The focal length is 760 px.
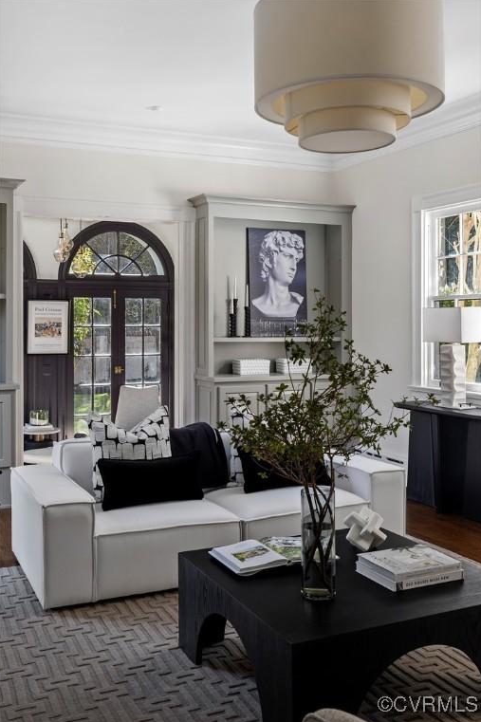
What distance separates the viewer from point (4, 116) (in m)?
5.62

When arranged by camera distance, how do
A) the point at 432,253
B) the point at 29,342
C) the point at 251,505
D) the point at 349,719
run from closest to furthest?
the point at 349,719 < the point at 251,505 < the point at 432,253 < the point at 29,342

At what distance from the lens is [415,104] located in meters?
2.60

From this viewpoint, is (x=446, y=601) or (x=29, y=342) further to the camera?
(x=29, y=342)

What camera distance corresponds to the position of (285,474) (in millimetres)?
2439

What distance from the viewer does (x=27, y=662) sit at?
9.26 feet

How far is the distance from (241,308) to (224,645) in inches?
154

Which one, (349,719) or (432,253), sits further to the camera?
(432,253)

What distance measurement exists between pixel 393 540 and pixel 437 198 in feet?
10.9

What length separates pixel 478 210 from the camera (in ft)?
17.8

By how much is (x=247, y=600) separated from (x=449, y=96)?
4.09 m

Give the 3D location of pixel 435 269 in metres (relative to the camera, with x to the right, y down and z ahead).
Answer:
(1.50, -0.70, 5.81)

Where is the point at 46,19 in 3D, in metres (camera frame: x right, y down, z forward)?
(-1.02, -1.80, 3.98)

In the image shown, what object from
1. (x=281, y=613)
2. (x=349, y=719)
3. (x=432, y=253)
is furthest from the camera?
(x=432, y=253)

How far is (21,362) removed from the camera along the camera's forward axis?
5.73 meters

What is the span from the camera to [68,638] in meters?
3.04

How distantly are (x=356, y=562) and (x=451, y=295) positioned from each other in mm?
3286

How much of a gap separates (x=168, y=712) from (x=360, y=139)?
2.09 m

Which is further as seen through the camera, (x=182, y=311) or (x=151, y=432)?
(x=182, y=311)

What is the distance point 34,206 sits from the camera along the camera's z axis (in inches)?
229

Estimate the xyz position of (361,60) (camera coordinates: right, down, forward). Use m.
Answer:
(0.36, -0.88, 2.22)

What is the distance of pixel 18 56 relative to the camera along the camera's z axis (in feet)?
14.8

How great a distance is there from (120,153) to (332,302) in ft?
7.55
